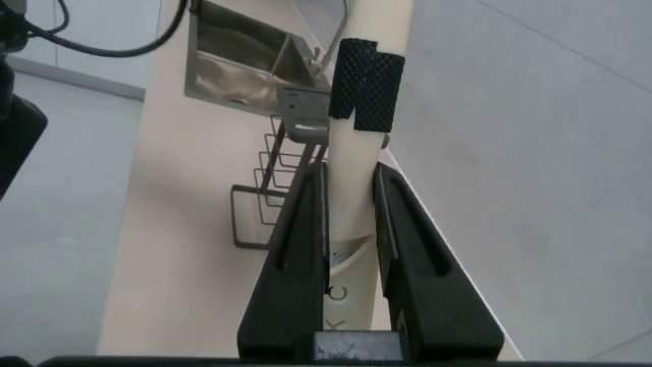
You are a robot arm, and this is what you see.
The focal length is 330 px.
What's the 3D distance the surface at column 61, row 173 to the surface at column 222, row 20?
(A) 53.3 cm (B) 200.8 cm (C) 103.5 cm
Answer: C
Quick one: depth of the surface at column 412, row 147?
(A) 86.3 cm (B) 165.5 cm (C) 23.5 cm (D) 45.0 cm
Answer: A
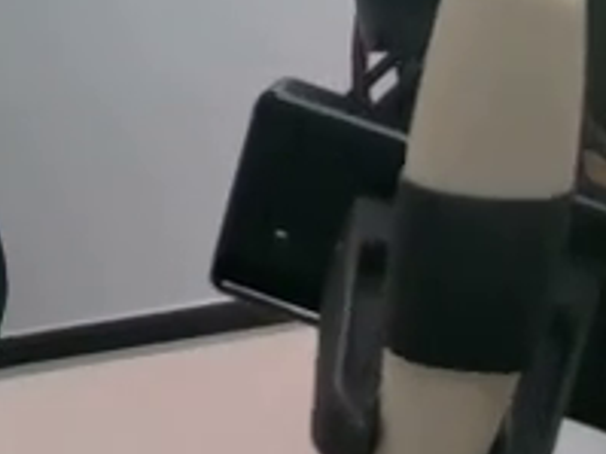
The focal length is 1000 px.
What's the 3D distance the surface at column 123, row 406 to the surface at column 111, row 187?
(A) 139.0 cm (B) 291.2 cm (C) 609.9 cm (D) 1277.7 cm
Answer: A
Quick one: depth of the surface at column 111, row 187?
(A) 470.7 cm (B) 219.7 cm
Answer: B
